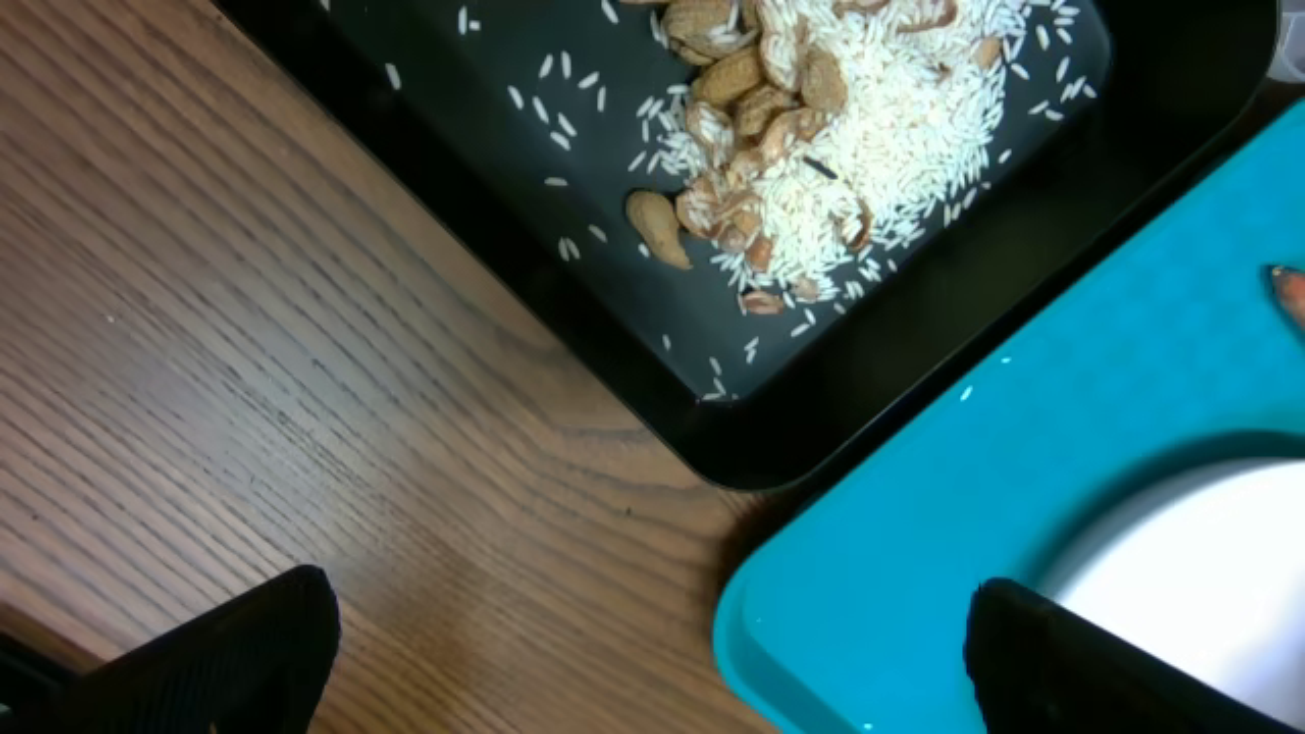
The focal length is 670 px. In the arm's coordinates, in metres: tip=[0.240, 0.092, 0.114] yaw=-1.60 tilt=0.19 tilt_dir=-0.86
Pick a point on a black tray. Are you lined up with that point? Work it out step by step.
Black tray: pixel (867, 374)
Spot straight below the gripper: (605, 395)
Offset right in the image ≈ 0.079 m
Offset up in the image ≈ -0.002 m
Image right, in the arm's axes = (cos(yaw), sin(yaw)) = (cos(-1.60), sin(-1.60)) = (-0.029, -1.000)
Image up, in the arm's axes = (-sin(yaw), cos(yaw)) = (1.000, -0.029)
Move = offset right × image right + offset up × image up = 0.079 × (-0.029, -1.000) + (-0.002) × (1.000, -0.029) = (-0.004, -0.079) m
New position = tip + move = (0.240, 0.092) + (-0.004, -0.079) = (0.236, 0.013) m
Distance to move = √((-0.004)² + (-0.079)²) = 0.079 m
Lined up (within 0.02 m)? 0.079 ≥ 0.02, so no
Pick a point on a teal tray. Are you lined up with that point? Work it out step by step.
Teal tray: pixel (1144, 384)
Spot straight below the gripper: (605, 395)
Offset right in the image ≈ 0.200 m
Offset up in the image ≈ -0.017 m
Image right, in the arm's axes = (cos(yaw), sin(yaw)) = (cos(-1.60), sin(-1.60)) = (-0.029, -1.000)
Image up, in the arm's axes = (-sin(yaw), cos(yaw)) = (1.000, -0.029)
Move = offset right × image right + offset up × image up = 0.200 × (-0.029, -1.000) + (-0.017) × (1.000, -0.029) = (-0.023, -0.200) m
New position = tip + move = (0.240, 0.092) + (-0.023, -0.200) = (0.217, -0.108) m
Distance to move = √((-0.023)² + (-0.200)²) = 0.201 m
Lined up (within 0.02 m)? 0.201 ≥ 0.02, so no
